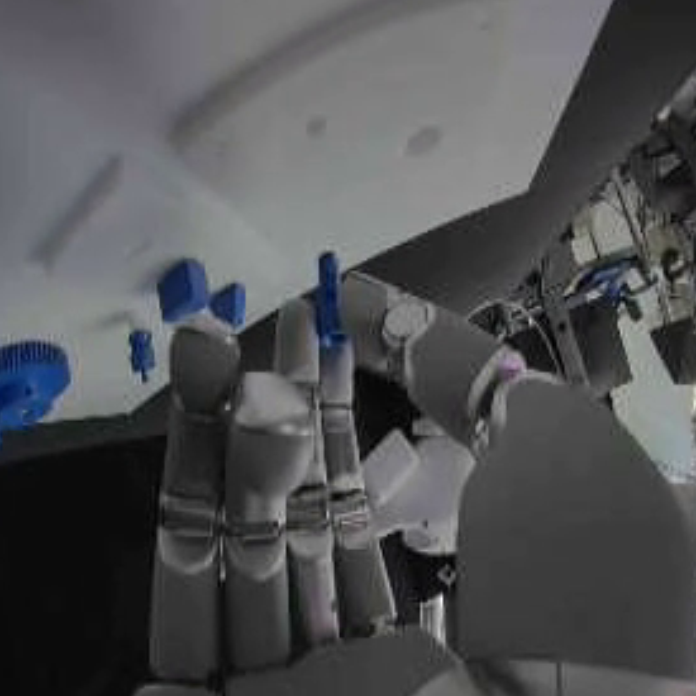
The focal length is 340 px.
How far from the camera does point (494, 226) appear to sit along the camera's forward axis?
275 millimetres

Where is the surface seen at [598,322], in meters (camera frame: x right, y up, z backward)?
(0.974, 0.122, -1.117)

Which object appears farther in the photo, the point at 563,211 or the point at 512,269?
the point at 512,269

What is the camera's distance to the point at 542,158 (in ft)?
0.624

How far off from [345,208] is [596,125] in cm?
16.1

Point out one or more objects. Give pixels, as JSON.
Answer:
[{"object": "small slim blue peg", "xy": [327, 299]}]

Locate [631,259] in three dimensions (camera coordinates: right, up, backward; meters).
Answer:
(1.040, 0.325, -0.998)

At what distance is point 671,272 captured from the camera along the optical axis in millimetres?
1657

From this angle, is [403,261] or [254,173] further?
[403,261]

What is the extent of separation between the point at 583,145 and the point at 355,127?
167mm

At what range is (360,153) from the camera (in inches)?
5.51

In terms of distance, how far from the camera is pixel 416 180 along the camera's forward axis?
17.4 centimetres

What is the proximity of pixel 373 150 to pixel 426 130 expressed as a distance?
2.4cm

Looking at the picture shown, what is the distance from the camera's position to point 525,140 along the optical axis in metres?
0.162

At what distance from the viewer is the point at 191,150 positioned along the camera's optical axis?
106 mm

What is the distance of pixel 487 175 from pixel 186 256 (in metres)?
0.169

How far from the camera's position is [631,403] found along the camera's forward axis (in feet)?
9.500

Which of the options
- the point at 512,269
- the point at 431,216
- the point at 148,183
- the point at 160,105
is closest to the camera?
the point at 160,105
